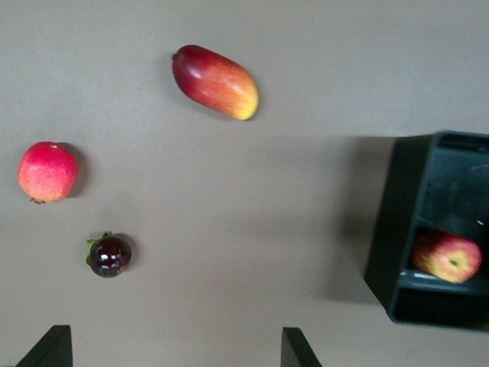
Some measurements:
The vertical direction in the picture that takes the plain red round fruit @ (47, 169) to the small dark round fruit @ (108, 253) is down.
The gripper lines up with the small dark round fruit @ (108, 253) by moving to the left.
In image coordinates, the gripper lies on the following side of the plain red round fruit @ (47, 169): right.
